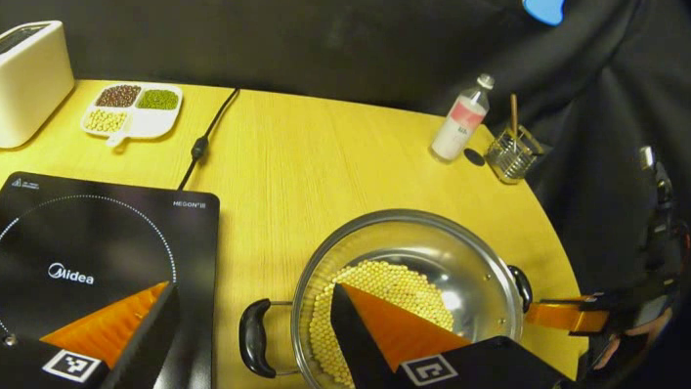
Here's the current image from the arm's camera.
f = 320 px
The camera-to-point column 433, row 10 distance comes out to 439 mm.
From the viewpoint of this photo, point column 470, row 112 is 466 mm away.
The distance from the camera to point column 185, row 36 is 386 mm.
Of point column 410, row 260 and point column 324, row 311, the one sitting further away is point column 410, row 260.
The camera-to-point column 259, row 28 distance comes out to 410 mm.
